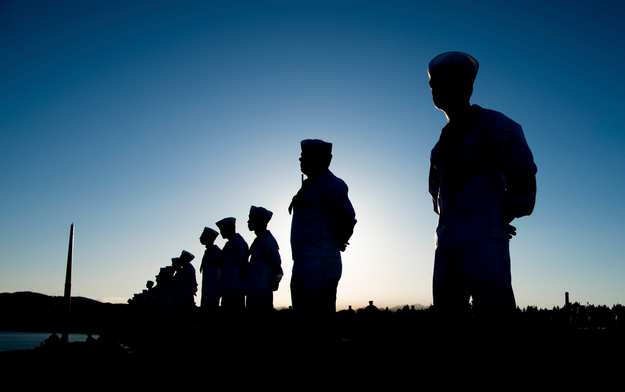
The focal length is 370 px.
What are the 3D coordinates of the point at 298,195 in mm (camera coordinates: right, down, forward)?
(-155, -6, 4277)

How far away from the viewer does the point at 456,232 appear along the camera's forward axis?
2451 mm

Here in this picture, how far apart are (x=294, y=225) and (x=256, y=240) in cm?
496

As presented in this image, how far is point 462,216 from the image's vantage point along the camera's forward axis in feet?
8.05

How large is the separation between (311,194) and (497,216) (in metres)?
2.23

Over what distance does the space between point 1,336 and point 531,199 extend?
91.6 meters

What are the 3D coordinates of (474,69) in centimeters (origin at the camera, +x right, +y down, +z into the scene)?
(117, -91, 268)

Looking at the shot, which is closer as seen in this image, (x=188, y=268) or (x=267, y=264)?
(x=267, y=264)

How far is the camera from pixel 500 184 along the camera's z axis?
2.48 meters

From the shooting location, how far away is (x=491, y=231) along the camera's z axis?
2305 millimetres

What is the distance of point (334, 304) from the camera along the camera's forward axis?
154 inches

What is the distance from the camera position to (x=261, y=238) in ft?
29.0

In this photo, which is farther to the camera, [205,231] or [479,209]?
[205,231]

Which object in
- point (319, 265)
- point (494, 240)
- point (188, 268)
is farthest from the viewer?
point (188, 268)

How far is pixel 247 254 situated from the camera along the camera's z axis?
366 inches

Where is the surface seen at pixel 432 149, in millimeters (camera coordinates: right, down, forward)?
(962, -372, 2986)

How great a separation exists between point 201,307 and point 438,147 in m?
10.2

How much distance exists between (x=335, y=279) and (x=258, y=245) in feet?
16.9

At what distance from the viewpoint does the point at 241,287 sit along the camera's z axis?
9328 millimetres

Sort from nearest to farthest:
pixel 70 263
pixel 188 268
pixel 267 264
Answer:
pixel 267 264 < pixel 188 268 < pixel 70 263

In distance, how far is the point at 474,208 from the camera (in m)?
2.41

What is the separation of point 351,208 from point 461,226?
1829 mm

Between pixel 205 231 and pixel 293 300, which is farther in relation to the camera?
pixel 205 231
